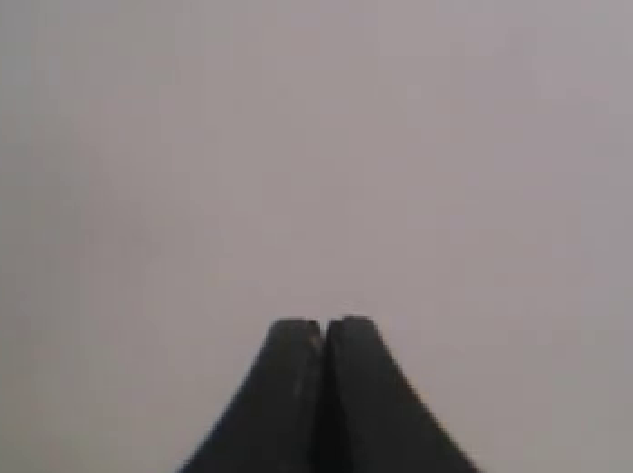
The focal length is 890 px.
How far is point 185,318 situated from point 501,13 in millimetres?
315

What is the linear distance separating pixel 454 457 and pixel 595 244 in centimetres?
57.8

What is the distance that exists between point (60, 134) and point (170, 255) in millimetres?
117

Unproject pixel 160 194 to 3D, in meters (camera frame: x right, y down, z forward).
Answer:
(-0.112, -0.030, 0.638)

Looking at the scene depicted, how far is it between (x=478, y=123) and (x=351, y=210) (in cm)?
10.7

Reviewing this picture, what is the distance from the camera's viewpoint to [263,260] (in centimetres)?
64.9

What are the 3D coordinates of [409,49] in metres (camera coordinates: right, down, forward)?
(0.063, -0.127, 0.596)

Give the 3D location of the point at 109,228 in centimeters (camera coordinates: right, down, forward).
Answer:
(-15.0, -0.6, 64.8)

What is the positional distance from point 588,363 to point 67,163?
0.40m

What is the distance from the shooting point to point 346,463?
0.09 m

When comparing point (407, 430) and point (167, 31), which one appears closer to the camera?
point (407, 430)

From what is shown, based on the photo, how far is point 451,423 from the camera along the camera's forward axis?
2.232 ft

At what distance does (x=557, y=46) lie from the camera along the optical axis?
590mm

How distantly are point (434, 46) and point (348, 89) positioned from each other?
6.6 cm

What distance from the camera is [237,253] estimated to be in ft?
2.13

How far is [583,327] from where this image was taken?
2.141 ft

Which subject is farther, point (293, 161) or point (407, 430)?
point (293, 161)

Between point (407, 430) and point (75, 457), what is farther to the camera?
point (75, 457)

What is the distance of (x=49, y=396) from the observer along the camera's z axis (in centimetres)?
69.1

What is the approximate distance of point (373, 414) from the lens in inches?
3.64

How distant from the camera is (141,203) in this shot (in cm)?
64.1
